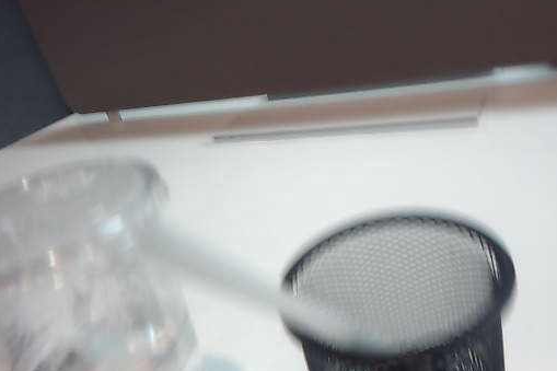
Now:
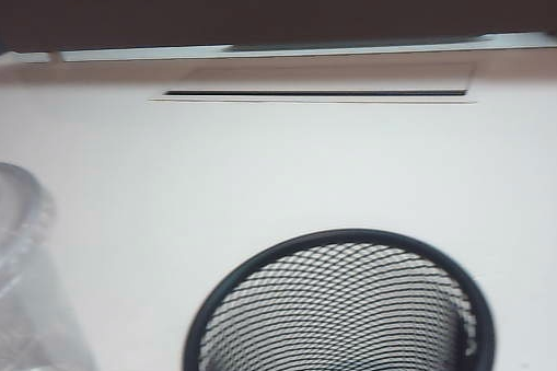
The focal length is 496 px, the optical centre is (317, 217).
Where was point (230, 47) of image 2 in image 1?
[264, 97]
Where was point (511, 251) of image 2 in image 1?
[518, 237]
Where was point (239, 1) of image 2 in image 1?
[273, 57]
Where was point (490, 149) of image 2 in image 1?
[500, 162]
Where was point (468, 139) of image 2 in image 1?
[481, 155]
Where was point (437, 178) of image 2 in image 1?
[453, 188]
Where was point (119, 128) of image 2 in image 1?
[176, 169]
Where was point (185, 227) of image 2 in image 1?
[239, 239]
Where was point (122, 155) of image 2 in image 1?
[180, 189]
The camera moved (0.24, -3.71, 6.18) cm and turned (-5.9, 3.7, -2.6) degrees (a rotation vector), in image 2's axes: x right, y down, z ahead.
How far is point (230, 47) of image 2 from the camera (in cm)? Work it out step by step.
Same point in image 1: (264, 97)
Lens distortion: small
Corrected for the turn = (264, 97) rotated by (5.9, -3.7, 2.6) degrees = (236, 37)
Shift in y = 37 − 47 = -10 px
Pixels from centre = 37 − 217 = -180 px
Depth = (focal length × move down − pixels from centre × move ahead) ÷ shift = (496 × (-3.71) − (-180) × 6.18) ÷ (-10) = (-1840.16 − (-1112.4)) ÷ (-10) = -727.76 ÷ (-10) = 72.8 cm
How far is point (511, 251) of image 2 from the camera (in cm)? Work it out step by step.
Same point in image 1: (518, 237)
Lens distortion: small
Corrected for the turn = (518, 237) rotated by (5.9, -3.7, 2.6) degrees = (482, 194)
Shift in y = 194 − 251 = -57 px
Pixels from centre = 194 − 217 = -23 px
Depth = (focal length × move down − pixels from centre × move ahead) ÷ shift = (496 × (-3.71) − (-23) × 6.18) ÷ (-57) = (-1840.16 − (-142.14)) ÷ (-57) = -1698.02 ÷ (-57) = 29.8 cm
